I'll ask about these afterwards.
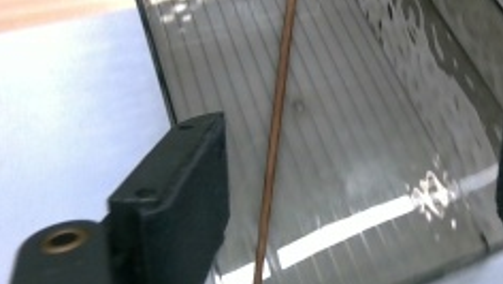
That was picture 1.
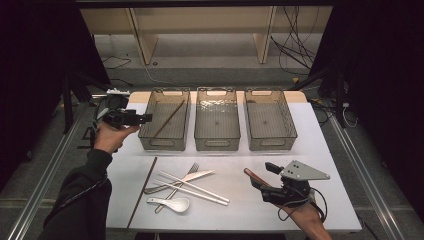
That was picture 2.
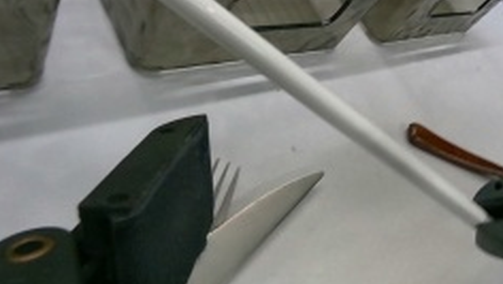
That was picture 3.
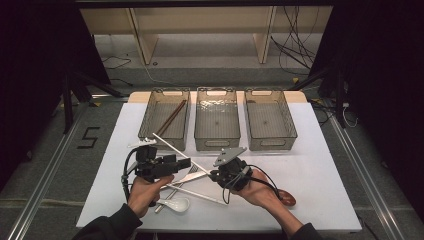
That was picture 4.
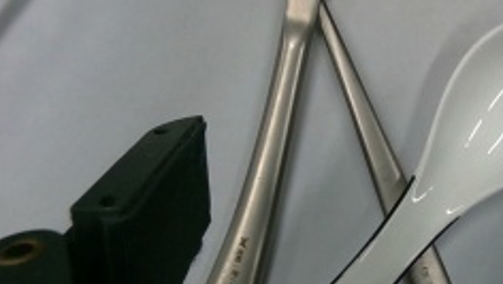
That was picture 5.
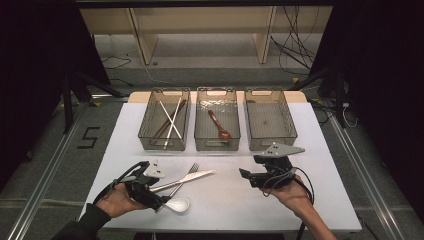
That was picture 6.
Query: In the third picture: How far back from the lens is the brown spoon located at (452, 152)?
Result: 31.5 cm
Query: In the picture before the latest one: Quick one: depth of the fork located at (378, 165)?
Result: 15.0 cm
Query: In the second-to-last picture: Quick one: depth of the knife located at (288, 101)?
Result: 15.8 cm
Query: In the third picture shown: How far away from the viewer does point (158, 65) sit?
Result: 24.5 cm
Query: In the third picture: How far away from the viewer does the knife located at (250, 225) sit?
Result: 21.8 cm
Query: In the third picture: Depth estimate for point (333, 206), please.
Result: 25.6 cm
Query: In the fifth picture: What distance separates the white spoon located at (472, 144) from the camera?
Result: 13.7 cm
